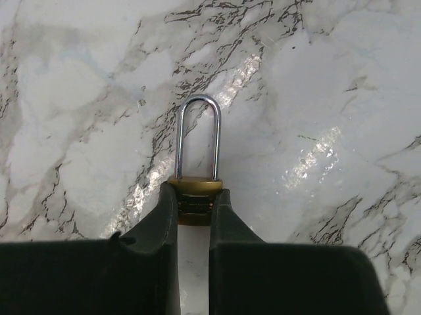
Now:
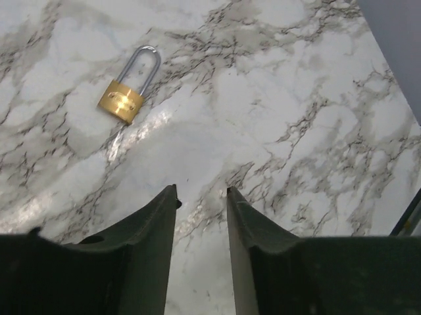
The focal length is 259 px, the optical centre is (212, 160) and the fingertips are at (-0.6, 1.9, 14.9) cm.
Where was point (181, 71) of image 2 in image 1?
[205, 74]
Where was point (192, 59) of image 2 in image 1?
[219, 46]
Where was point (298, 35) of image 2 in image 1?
out of view
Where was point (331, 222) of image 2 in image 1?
out of view
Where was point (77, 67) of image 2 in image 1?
[60, 126]
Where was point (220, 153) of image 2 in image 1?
[295, 195]
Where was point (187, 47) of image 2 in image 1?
[207, 27]
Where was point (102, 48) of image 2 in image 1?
[82, 84]
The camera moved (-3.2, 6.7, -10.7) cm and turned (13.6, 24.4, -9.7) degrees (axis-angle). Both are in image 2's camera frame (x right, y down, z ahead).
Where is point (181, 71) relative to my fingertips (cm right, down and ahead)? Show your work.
In image 1: (205, 74)
Lens distortion: small
Without the rotation = (205, 74) rotated by (-13.6, -24.4, 9.7) degrees = (100, 124)
Shift in x = 100 − 181 = -81 px
Pixels from centre = 100 − 212 = -112 px
Depth = (focal length × move right − pixels from centre × move ahead) ÷ shift = (259 × (-3.2) − (-112) × (-10.7)) ÷ (-81) = (-828.8 − 1198.4) ÷ (-81) = -2027.2 ÷ (-81) = 25.0 cm
Right of the camera = (x − centre x) × depth ÷ focal length = (181 − 212) × 25.0 ÷ 259 = -3.0 cm
Down from the camera = (y − centre y) × depth ÷ focal length = (71 − 160) × 25.0 ÷ 259 = -8.6 cm
Offset = (right, down, depth) − fingertips = (-3.0, -8.6, 25.0) − (-0.6, 1.9, 14.9) = (-2.4, -10.5, 10.1) cm
Would the fingertips close on that exact spot? no
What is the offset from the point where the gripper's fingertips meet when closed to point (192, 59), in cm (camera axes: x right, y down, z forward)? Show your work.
In image 1: (219, 46)
Lens distortion: small
Without the rotation = (219, 46) rotated by (-13.6, -24.4, 9.7) degrees = (121, 102)
Shift in x = 121 − 192 = -71 px
Pixels from centre = 121 − 212 = -91 px
Depth = (focal length × move right − pixels from centre × move ahead) ÷ shift = (259 × (-3.2) − (-91) × (-10.7)) ÷ (-71) = (-828.8 − 973.7) ÷ (-71) = -1802.5 ÷ (-71) = 25.4 cm
Right of the camera = (x − centre x) × depth ÷ focal length = (192 − 212) × 25.4 ÷ 259 = -2.0 cm
Down from the camera = (y − centre y) × depth ÷ focal length = (59 − 160) × 25.4 ÷ 259 = -9.9 cm
Offset = (right, down, depth) − fingertips = (-2.0, -9.9, 25.4) − (-0.6, 1.9, 14.9) = (-1.4, -11.8, 10.5) cm
Would the fingertips close on that exact spot? no
